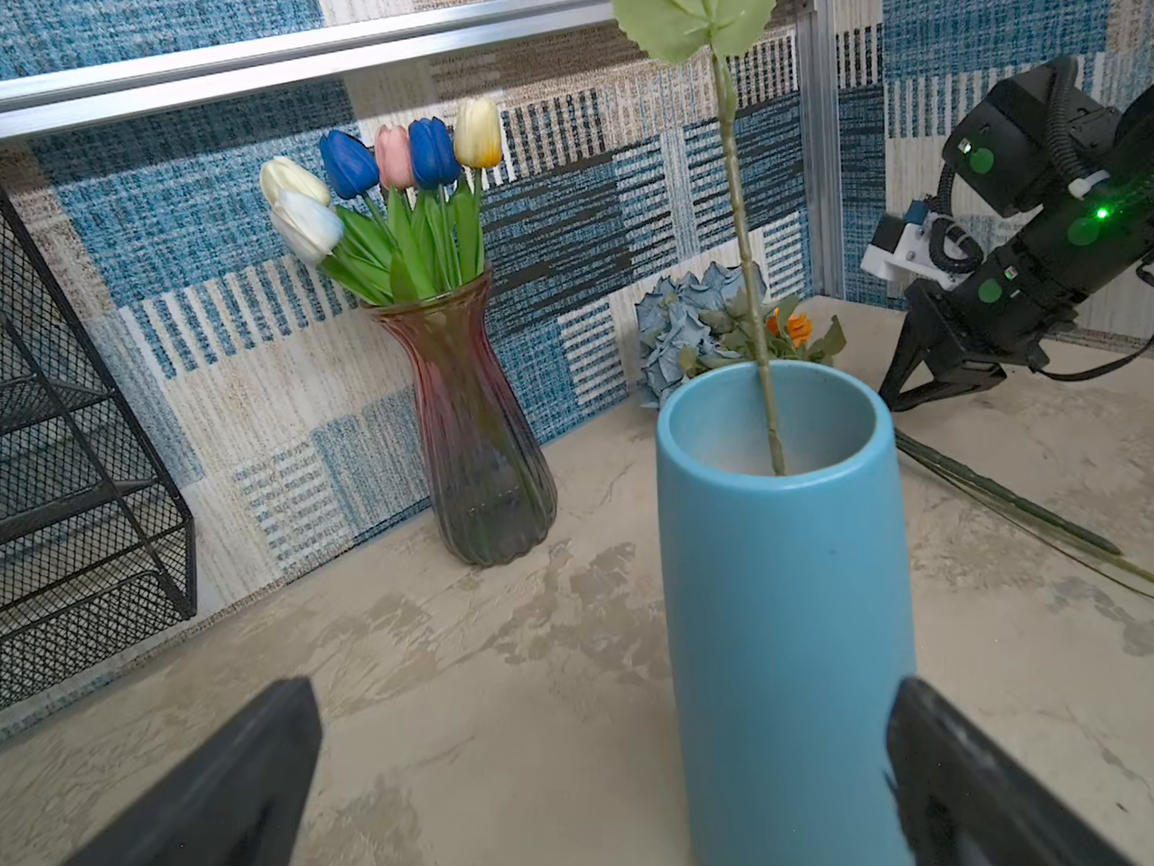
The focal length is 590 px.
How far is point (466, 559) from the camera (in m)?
0.479
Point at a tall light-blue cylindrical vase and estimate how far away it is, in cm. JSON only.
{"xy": [785, 552], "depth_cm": 16.2}
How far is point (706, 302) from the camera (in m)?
0.559
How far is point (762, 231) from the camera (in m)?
0.803
